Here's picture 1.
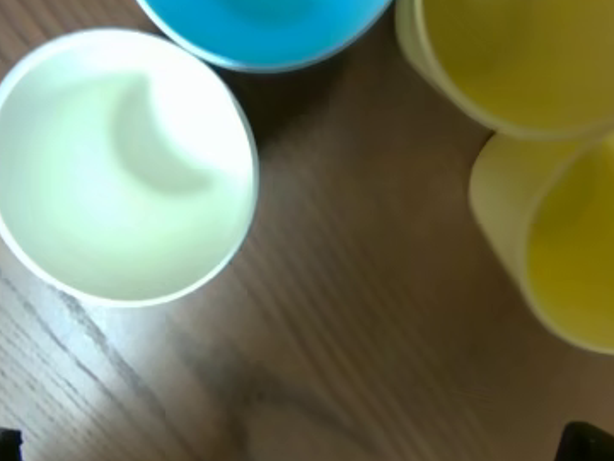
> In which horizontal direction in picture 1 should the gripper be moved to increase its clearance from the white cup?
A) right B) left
A
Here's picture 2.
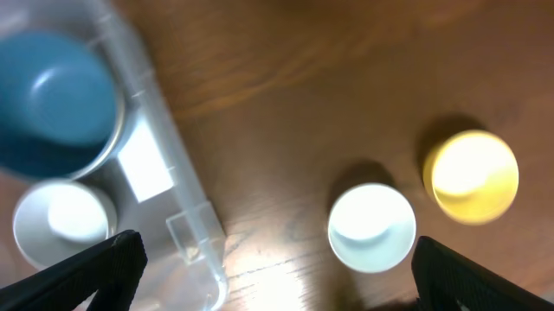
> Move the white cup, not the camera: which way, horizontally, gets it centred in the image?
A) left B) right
A
